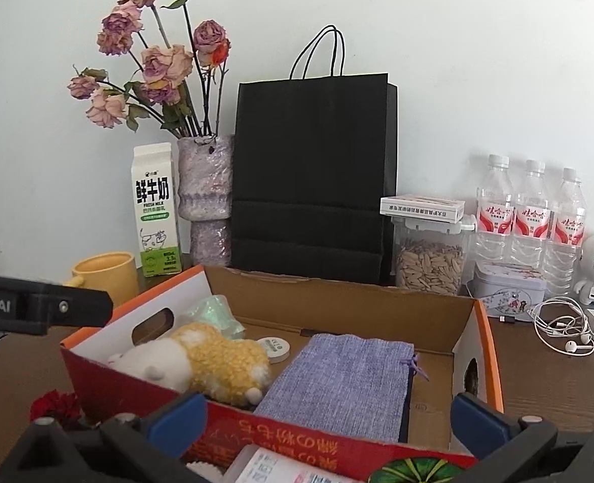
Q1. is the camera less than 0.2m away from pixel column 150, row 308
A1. no

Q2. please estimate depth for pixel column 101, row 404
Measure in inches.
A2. 9.9in from the camera.

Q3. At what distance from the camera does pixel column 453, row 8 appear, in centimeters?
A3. Close to 50.7cm.

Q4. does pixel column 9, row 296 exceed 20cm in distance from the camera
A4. no

